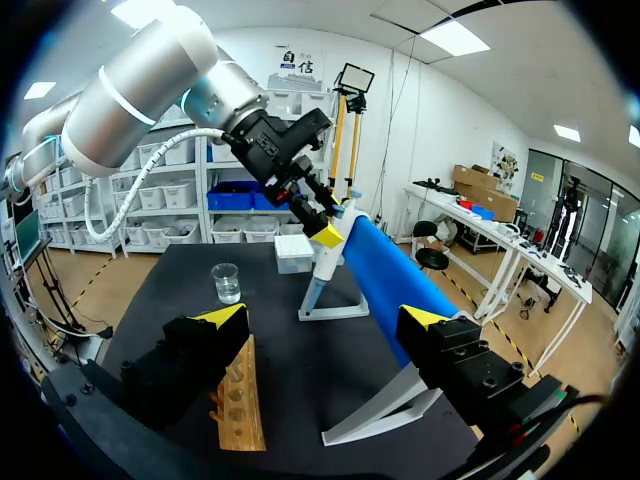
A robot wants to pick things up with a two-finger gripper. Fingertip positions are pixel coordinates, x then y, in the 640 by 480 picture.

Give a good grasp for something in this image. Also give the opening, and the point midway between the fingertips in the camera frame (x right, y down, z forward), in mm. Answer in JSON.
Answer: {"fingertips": [[209, 283], [243, 277]], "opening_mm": 86, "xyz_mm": [-233, 114, 458]}

